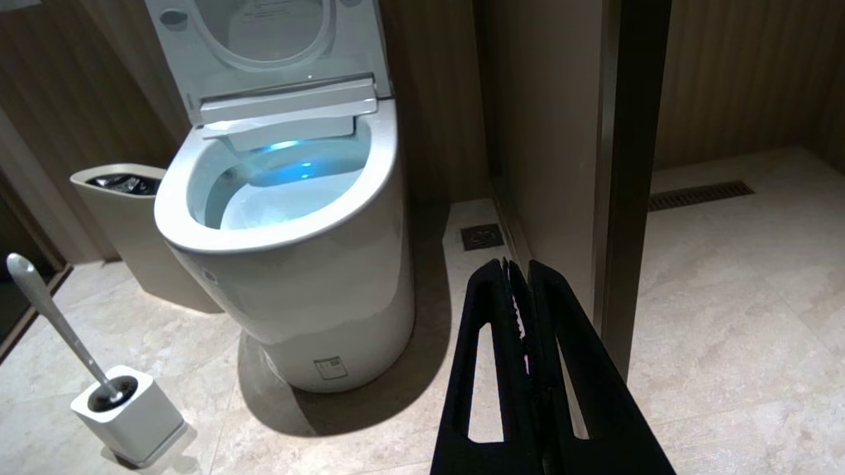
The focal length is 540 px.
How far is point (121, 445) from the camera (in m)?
0.883
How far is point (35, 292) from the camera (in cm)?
73.5
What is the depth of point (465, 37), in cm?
121.5
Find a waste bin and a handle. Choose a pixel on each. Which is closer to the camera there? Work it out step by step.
Waste bin: at (156, 271), depth ≈ 121.0 cm
Handle: at (31, 294), depth ≈ 73.7 cm
Comparison: 73.7 < 121.0
Answer: handle
